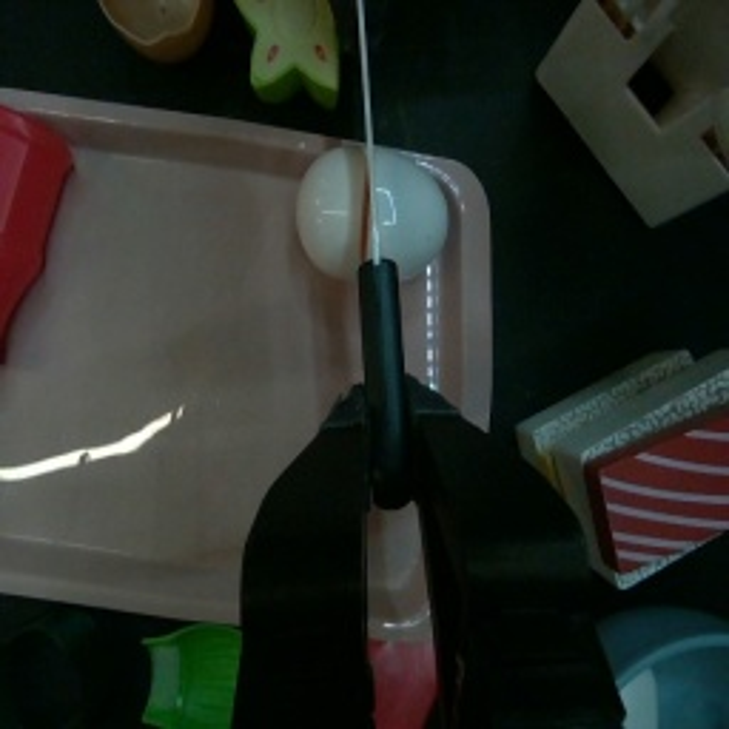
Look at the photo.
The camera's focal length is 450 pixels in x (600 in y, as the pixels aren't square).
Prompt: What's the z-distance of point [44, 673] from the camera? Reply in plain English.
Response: That's 16.3 cm.

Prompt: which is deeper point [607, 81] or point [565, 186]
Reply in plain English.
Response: The more distant is point [565, 186].

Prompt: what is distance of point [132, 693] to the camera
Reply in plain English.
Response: Depth: 16.9 cm.

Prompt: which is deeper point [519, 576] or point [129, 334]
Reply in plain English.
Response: Point [129, 334] is further away.

